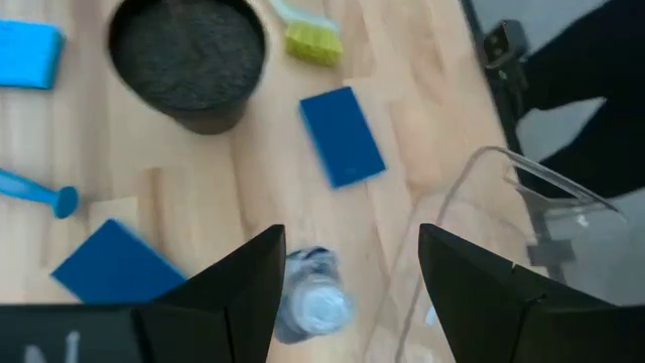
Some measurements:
What is the plant pot seen at column 207, row 107's position relative to the fingertips, in the tool frame? I need it in centimetres. A rough figure will do. Leave out the unit. Positive means right and down and forward.
(-10, -3, 16)
I need to line up with the sponge seen at column 32, row 41. How far sideways? I need it in centimetres. A rough figure will do. Leave out the unit. Positive means right.
-29
Where do I need to move, side to side and up and down, to be pointing at the bottle seen at column 316, row 309? I need it in centimetres. A rough figure will do. Leave out the unit. Positive means right and down.
(-1, 6)
From the wrist camera's point of view, how high or low is the sponge seen at column 32, row 41 relative to the gripper's aim? I need it in centimetres. A rough figure will do. Leave out the unit. Use signs: + is down.
-8
Would the sponge seen at column 32, row 41 remain out ahead of the end effector after it moves 40cm forward? (Y/N)
N
The bottle seen at column 316, row 309: still ahead of the fingertips after they advance 2cm in the direction they face? (Y/N)
Y
